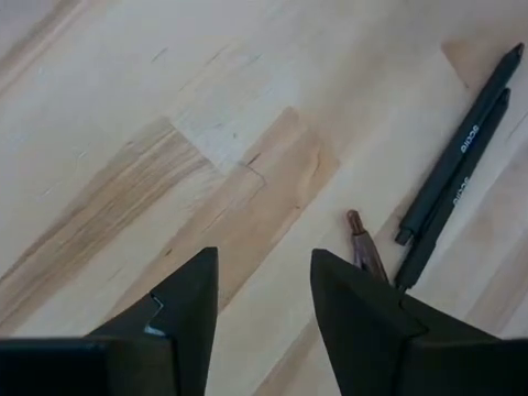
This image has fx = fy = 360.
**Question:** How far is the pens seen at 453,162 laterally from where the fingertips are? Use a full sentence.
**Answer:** The TCP must translate sideways to align with the pens seen at 453,162, by 121 mm right.

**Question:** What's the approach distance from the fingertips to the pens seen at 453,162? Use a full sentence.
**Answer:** The approach depth from the fingertips to the pens seen at 453,162 is about 111 mm.

